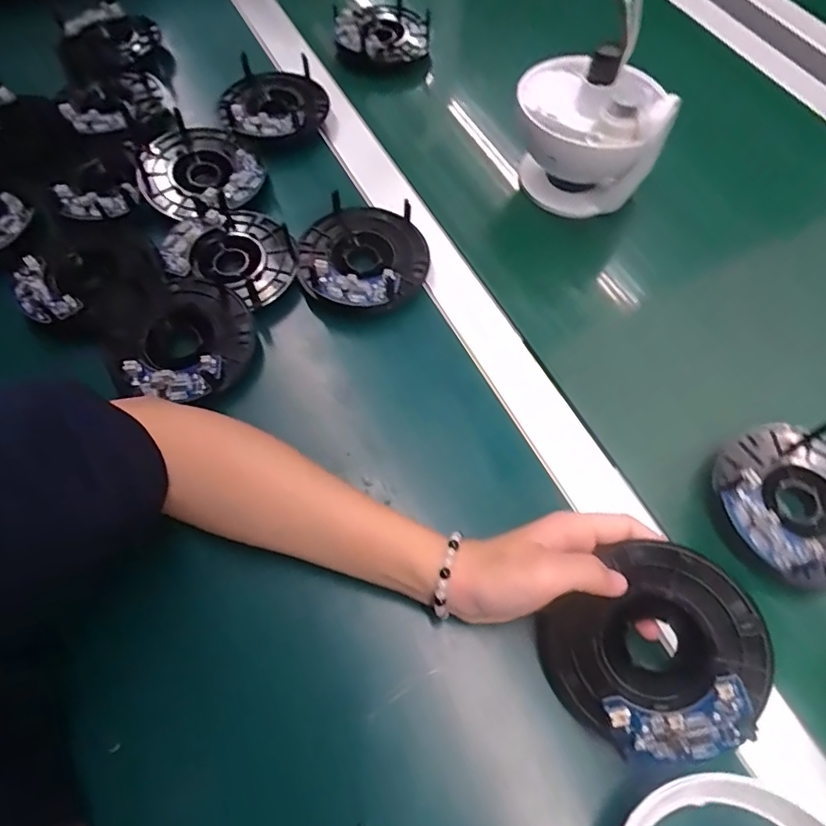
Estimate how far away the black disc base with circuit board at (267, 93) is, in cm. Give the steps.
Edge pixels: (218, 101), (330, 102)
Real span ≈ 10.5 cm
Span in pixels = √((330 - 218)² + (102 - 101)²) = 112 px
Focal length ≈ 550 px
Distance from the camera = focal length · real span / span in pixels = 550 · 10.5 / 112 = 51.6 cm
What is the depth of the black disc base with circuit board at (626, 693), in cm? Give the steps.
Edge pixels: (536, 650), (773, 650)
Real span ≈ 12.1 cm
Span in pixels = 773 - 536 = 237 px
Distance from the camera = focal length · real span / span in pixels = 550 · 12.1 / 237 = 28.1 cm
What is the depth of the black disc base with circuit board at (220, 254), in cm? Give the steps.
Edge pixels: (160, 254), (296, 255)
Real span ≈ 10.8 cm
Span in pixels = √((296 - 160)² + (255 - 254)²) = 136 px
Distance from the camera = focal length · real span / span in pixels = 550 · 10.8 / 136 = 43.7 cm
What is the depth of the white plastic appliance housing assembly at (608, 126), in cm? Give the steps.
Edge pixels: (516, 99), (681, 99)
Real span ≈ 13.8 cm
Span in pixels = 681 - 516 = 165 px
Distance from the camera = focal length · real span / span in pixels = 550 · 13.8 / 165 = 46.0 cm
